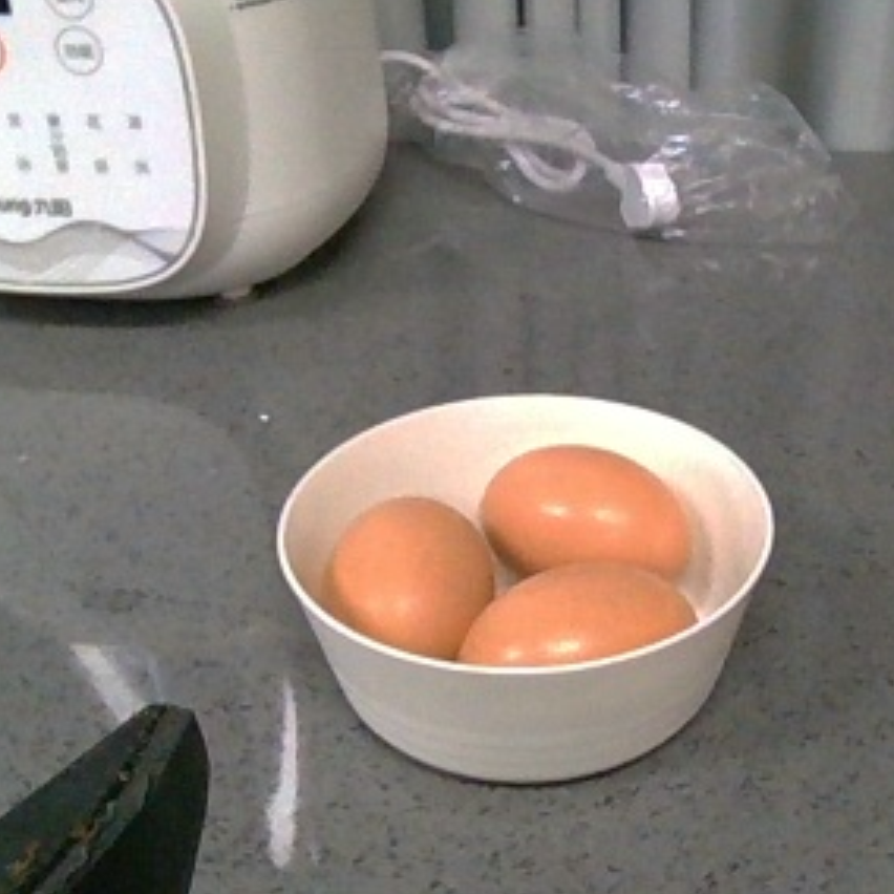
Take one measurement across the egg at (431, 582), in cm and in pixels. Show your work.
Physical span ≈ 3.9 cm
Edges: (342, 538), (480, 607)
Apparent span = √((480 − 342)² + (607 − 538)²) = 154 px
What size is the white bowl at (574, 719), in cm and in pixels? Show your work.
Physical span ≈ 10.9 cm
Edges: (294, 588), (750, 588)
Apparent span = 750 − 294 = 456 px
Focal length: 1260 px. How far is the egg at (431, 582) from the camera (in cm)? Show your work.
Depth = focal length × physical span / apparent span = 1260 × 3.9 / 154 = 31.9 cm
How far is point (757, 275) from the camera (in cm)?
55.9
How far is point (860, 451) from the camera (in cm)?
42.7
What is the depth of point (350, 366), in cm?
48.1
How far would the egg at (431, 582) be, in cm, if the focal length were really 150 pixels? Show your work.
Depth = focal length × physical span / apparent span = 150 × 3.9 / 154 = 3.8 cm
